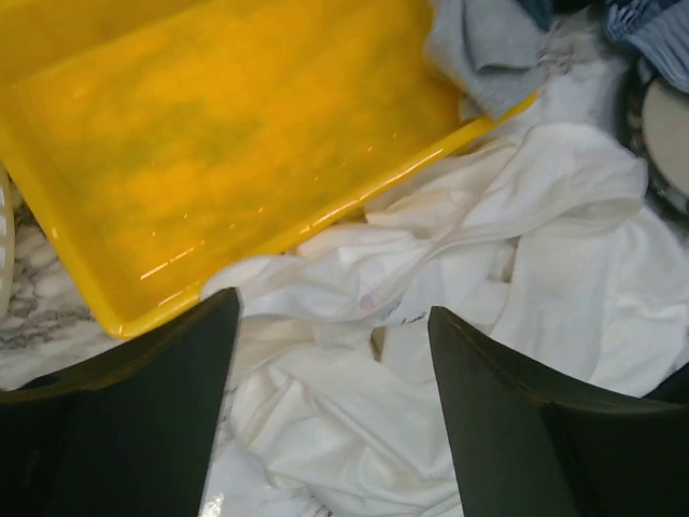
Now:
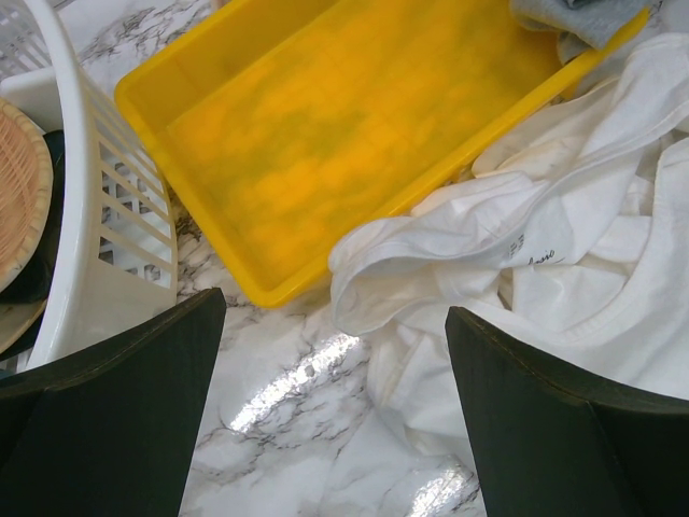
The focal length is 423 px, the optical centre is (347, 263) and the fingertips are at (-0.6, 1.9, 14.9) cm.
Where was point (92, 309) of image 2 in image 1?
out of view
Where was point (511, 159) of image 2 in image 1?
[402, 203]
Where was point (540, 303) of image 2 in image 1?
[406, 357]
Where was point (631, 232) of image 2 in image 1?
[492, 297]
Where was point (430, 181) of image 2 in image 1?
[321, 219]
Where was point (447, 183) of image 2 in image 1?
[338, 222]
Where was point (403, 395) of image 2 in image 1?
[265, 441]
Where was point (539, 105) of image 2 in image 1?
[435, 158]
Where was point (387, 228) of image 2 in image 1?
[269, 269]
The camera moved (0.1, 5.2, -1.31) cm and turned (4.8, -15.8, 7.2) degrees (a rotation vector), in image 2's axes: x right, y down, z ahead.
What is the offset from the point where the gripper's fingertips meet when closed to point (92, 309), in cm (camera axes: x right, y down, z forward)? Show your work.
Match in image 1: out of view, so can't triangulate
Estimated depth ≈ 23.7 cm
Right of the camera ≈ -14.5 cm
Down from the camera ≈ 2.6 cm
From the fingertips = (right, down, depth) - fingertips = (-14.5, 2.6, 23.7) - (-0.6, 1.9, 14.9) = (-13.9, 0.7, 8.8) cm
Between the fingers? no
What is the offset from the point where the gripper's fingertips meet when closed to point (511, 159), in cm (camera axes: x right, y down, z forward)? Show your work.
Match in image 1: (402, 203)
Lens distortion: small
Corrected for the turn = (402, 203) rotated by (-4.8, 15.8, -7.2) degrees = (520, 221)
Parallax in y = 221 - 159 = 62 px
Pixels from centre = 221 - 263 = -42 px
Depth = (focal length × move down - pixels from centre × move ahead) / parallax = (423 × 5.2 - (-42) × (-1.31)) / 62 = (2199.6 - 55.02) / 62 = 2144.58 / 62 = 34.6 cm
Right of the camera = (x - centre x) × depth / focal length = (511 - 347) × 34.6 / 423 = 13.4 cm
Down from the camera = (y - centre y) × depth / focal length = (159 - 263) × 34.6 / 423 = -8.5 cm
From the fingertips = (right, down, depth) - fingertips = (13.4, -8.5, 34.6) - (-0.6, 1.9, 14.9) = (14.0, -10.4, 19.7) cm
Between the fingers? no
